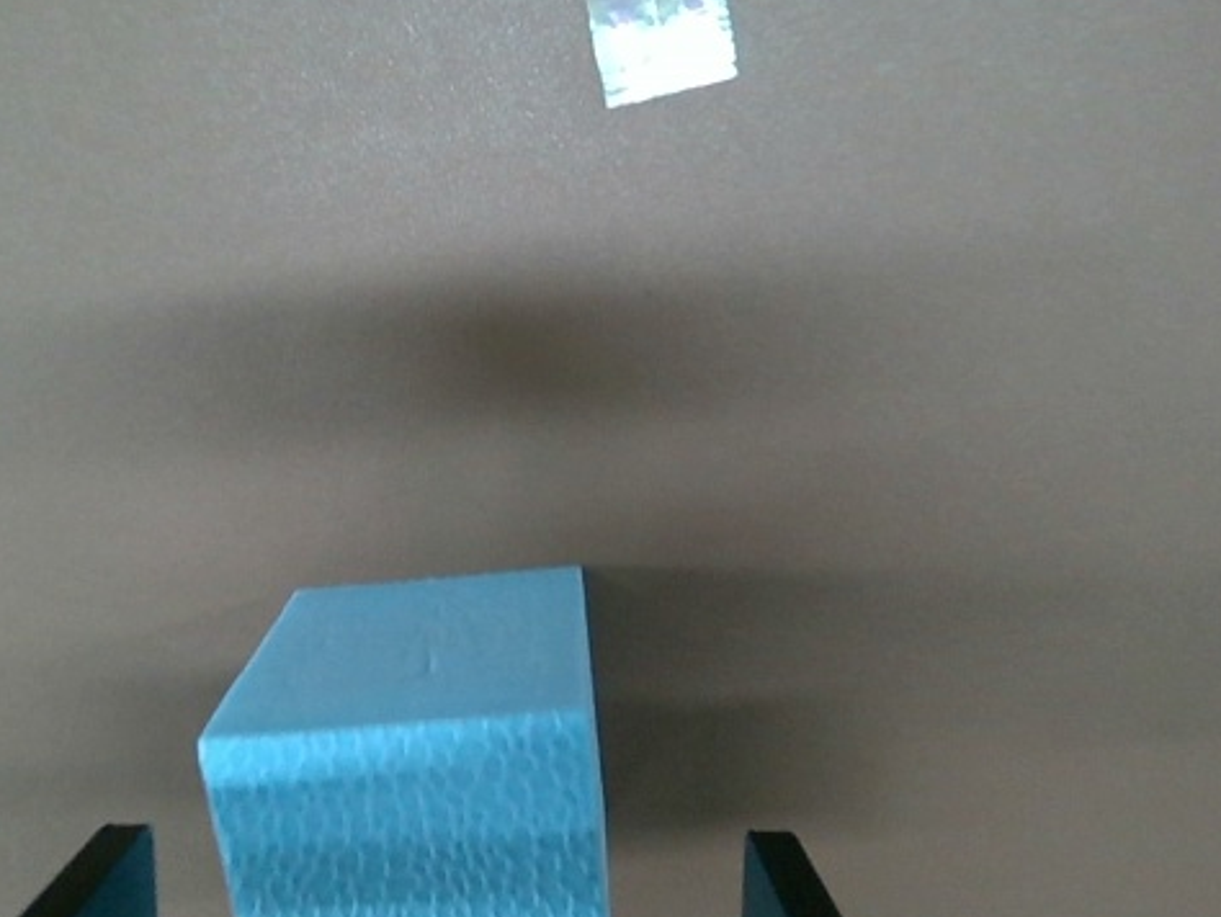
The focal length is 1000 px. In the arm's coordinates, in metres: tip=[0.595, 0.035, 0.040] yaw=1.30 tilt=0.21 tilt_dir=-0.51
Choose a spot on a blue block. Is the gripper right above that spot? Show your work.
Blue block: at (400, 750)
Spot straight below the gripper: (452, 849)
Error right in the picture ~ -0.006 m
Error up in the picture ~ 0.024 m
Picture right, in the arm's axes = (cos(yaw), sin(yaw)) = (cos(1.30), sin(1.30)) = (0.267, 0.964)
Picture up, in the arm's axes = (-sin(yaw), cos(yaw)) = (-0.964, 0.267)
Move = error right * picture right + error up * picture up = -0.006 * (0.267, 0.964) + 0.024 * (-0.964, 0.267) = (-0.025, 0.001) m
Goal = tip + move = (0.595, 0.035) + (-0.025, 0.001) = (0.570, 0.036) m
Distance to move = sqrt((-0.025)**2 + 0.001**2) = 0.025 m
Lined up (within 0.02 m)? 0.025 >= 0.02, so no
